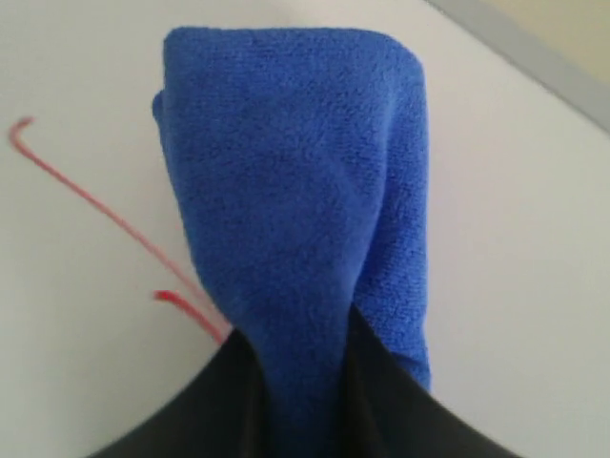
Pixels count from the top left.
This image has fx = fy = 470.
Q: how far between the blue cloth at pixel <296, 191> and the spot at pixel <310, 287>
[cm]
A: 2.0
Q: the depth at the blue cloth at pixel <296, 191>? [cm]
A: 9.7
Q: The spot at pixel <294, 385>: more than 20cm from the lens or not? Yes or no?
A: No
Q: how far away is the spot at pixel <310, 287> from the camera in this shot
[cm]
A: 9.1
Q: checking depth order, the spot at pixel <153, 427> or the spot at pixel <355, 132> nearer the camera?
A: spot at pixel <153, 427>
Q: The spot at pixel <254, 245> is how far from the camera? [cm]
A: 9.3
